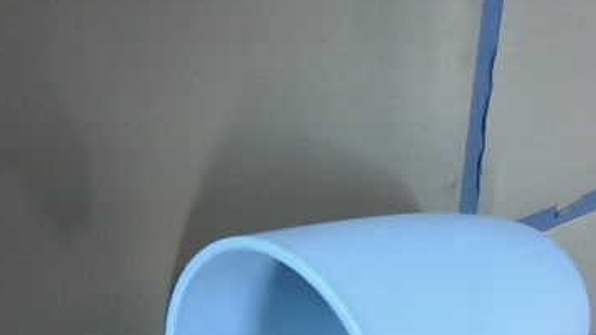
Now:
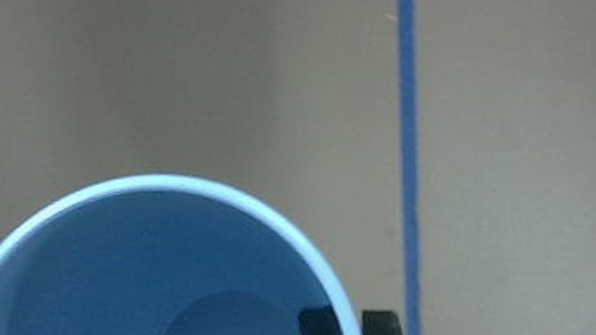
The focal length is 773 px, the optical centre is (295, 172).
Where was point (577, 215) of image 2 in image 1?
out of view
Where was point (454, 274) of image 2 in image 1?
[536, 65]
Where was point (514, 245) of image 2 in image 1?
out of view
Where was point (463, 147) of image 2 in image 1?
out of view
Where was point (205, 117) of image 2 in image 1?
out of view
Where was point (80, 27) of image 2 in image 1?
out of view
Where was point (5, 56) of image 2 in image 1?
out of view
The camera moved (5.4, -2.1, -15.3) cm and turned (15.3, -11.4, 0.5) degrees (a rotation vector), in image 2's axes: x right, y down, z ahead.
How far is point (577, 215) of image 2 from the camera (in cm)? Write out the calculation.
Match in image 1: out of view, so can't triangulate
Depth by eye ≈ 43.7 cm
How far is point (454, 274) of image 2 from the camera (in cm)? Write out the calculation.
Match in image 1: (536, 65)
Lens distortion: small
Corrected for the turn = (536, 65) rotated by (-15.3, 11.4, -0.5) degrees = (719, 270)
Parallax in x = 719 − 454 = 265 px
Pixels from centre = 719 − 295 = 424 px
Depth = (focal length × move right − pixels from centre × move ahead) ÷ parallax = (773 × 5.4 − 424 × (-15.3)) ÷ 265 = (4174.2 − (-6487.2)) ÷ 265 = 10661.4 ÷ 265 = 40.2 cm
